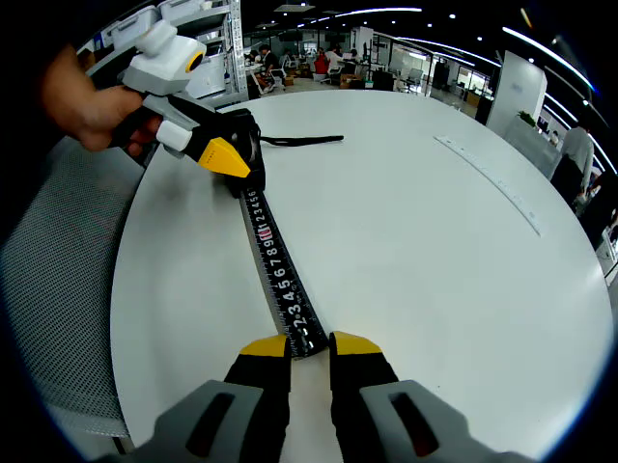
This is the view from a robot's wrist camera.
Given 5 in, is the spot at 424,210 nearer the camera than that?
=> No.
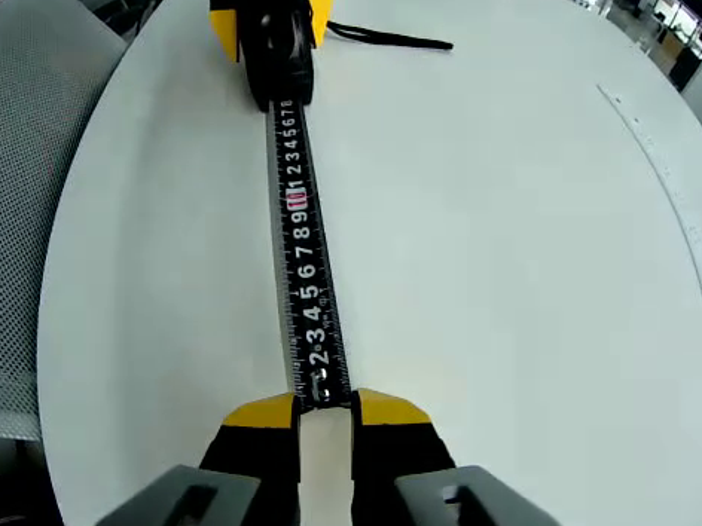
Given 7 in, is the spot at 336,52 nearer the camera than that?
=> No.
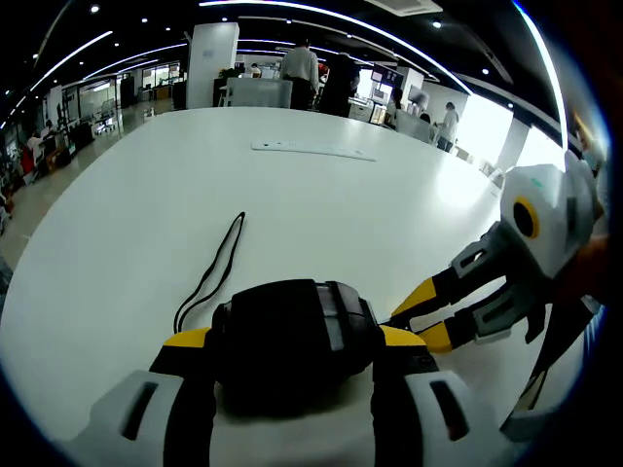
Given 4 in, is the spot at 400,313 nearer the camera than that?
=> No.
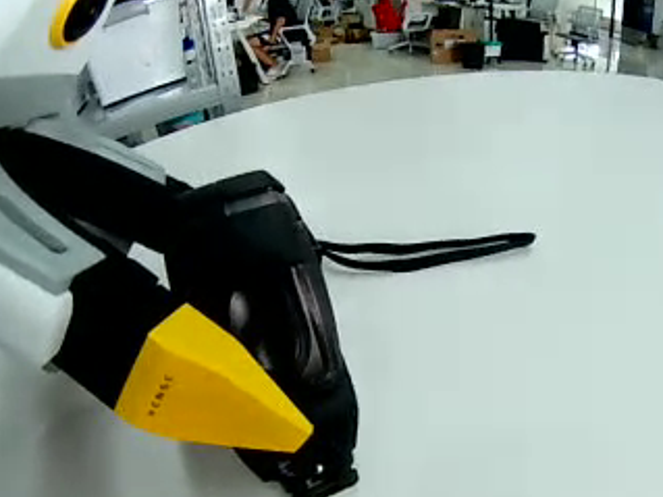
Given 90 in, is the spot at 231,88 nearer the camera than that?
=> Yes.
